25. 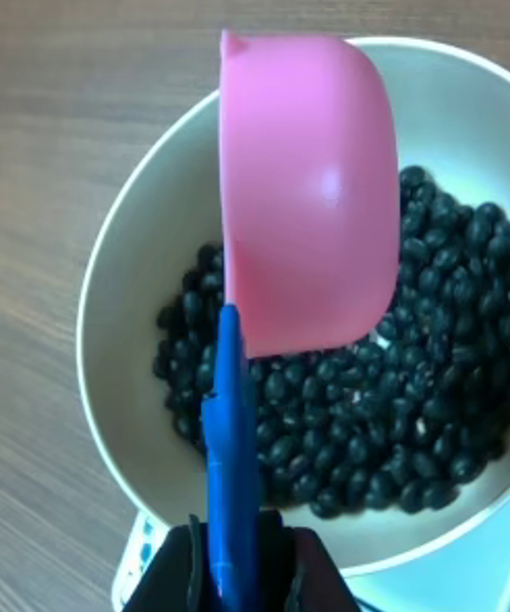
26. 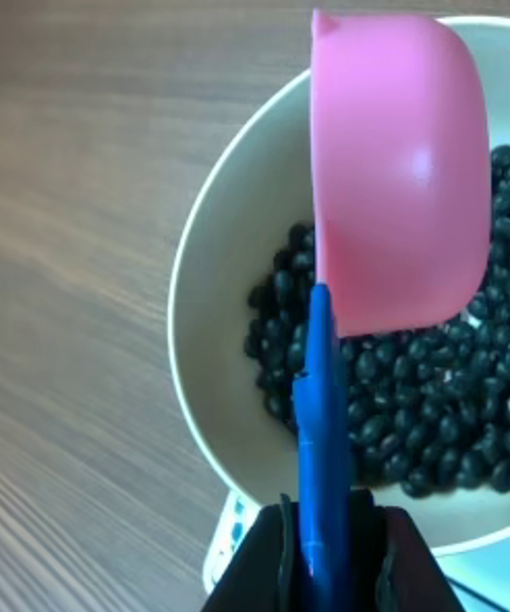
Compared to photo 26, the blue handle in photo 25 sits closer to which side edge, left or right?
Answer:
left
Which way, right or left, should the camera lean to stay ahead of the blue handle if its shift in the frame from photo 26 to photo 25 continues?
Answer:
left
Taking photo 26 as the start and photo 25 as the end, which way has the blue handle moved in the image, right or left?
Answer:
left
